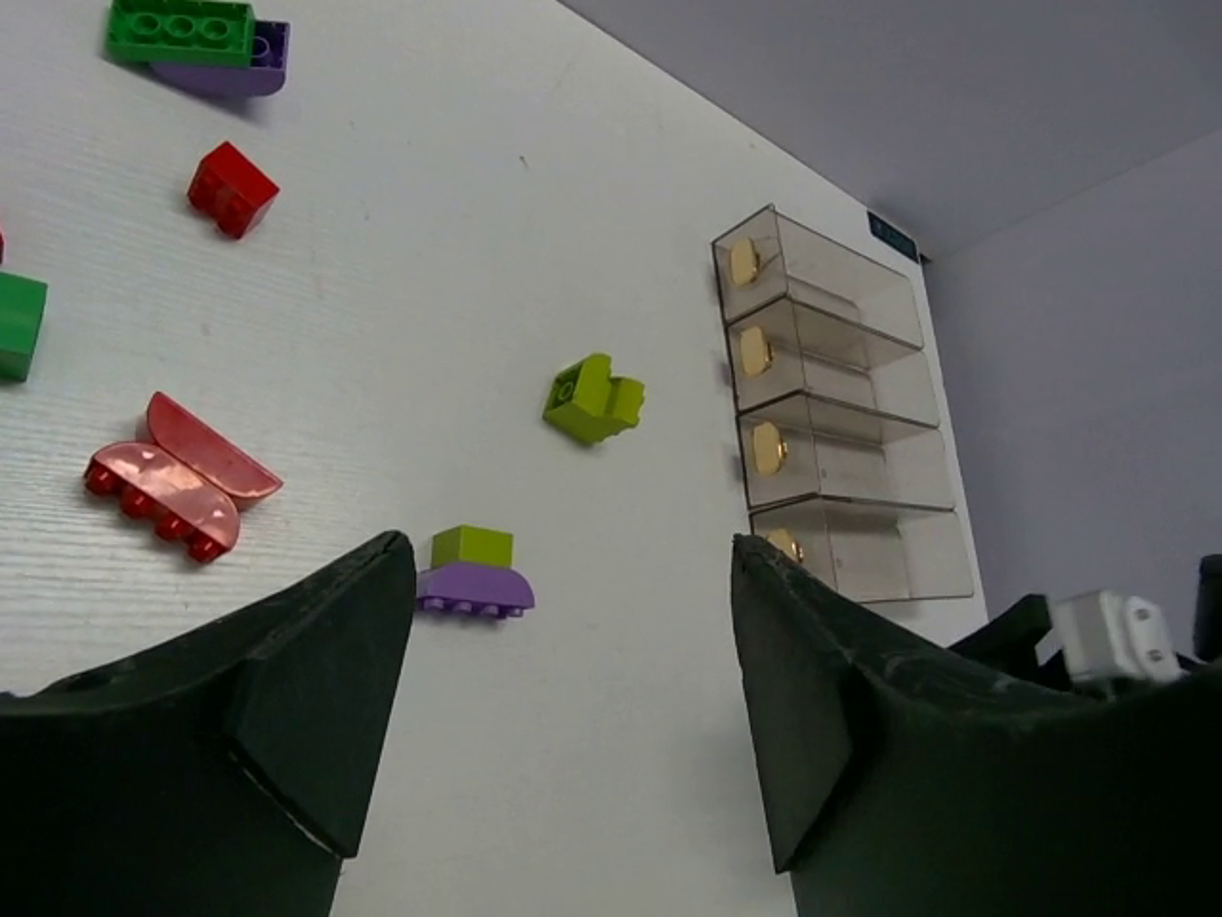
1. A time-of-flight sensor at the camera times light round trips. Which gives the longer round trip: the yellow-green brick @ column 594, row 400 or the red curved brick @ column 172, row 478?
the yellow-green brick
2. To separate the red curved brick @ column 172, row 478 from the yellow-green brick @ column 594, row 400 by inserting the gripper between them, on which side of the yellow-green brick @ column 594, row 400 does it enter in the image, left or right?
left
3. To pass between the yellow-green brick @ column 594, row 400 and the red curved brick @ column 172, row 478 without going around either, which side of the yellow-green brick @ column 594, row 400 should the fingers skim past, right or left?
left
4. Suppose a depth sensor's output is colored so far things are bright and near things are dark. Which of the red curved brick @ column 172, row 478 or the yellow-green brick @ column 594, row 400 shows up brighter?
the yellow-green brick
